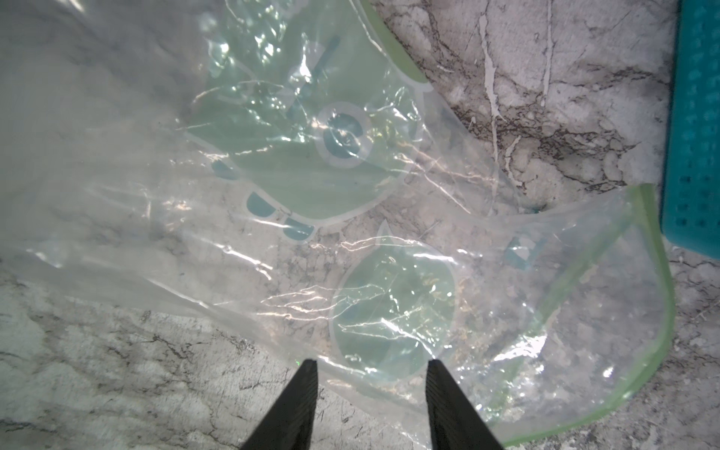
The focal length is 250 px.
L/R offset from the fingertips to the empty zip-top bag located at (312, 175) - left by 0.04 m
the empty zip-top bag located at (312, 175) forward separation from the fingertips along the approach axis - 0.12 m
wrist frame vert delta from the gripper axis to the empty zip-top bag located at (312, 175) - up by 0.04 m
